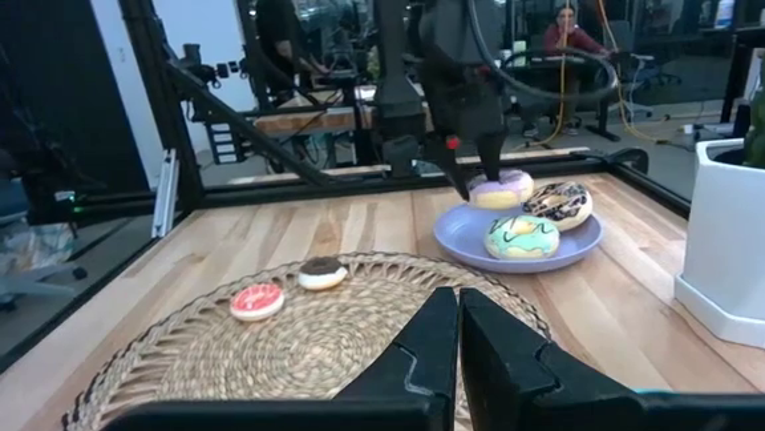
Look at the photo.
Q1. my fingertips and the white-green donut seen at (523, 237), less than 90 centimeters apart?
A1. Yes

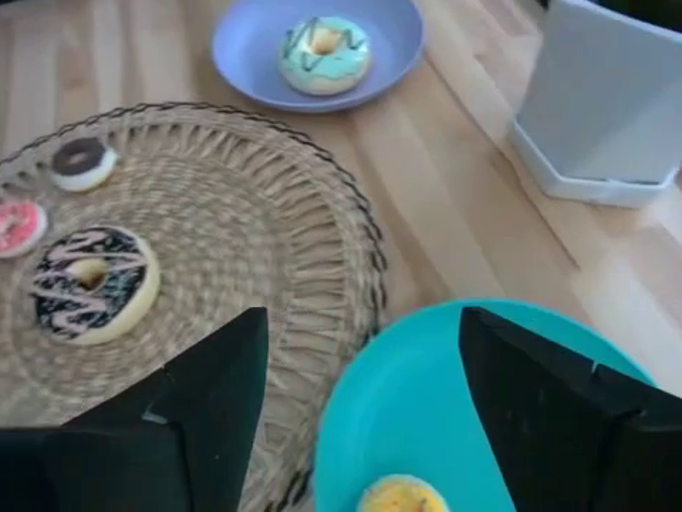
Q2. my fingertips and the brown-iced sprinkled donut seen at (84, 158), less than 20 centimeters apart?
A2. No

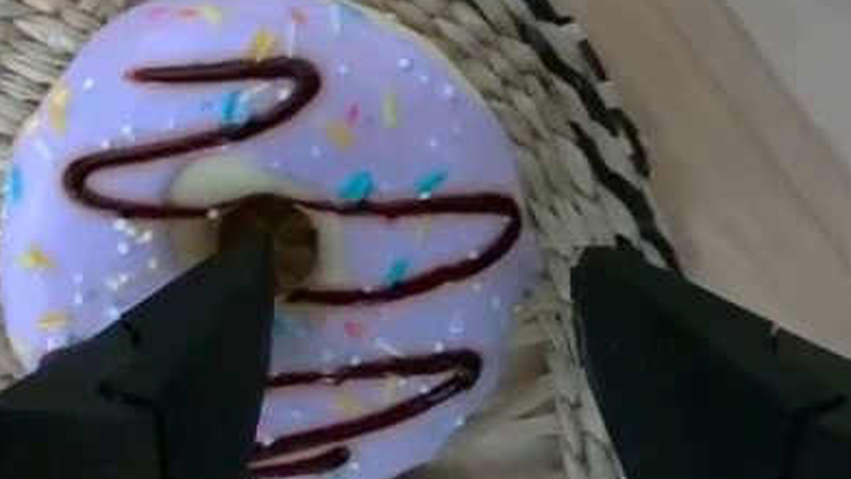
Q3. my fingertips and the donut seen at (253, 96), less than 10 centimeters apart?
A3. Yes

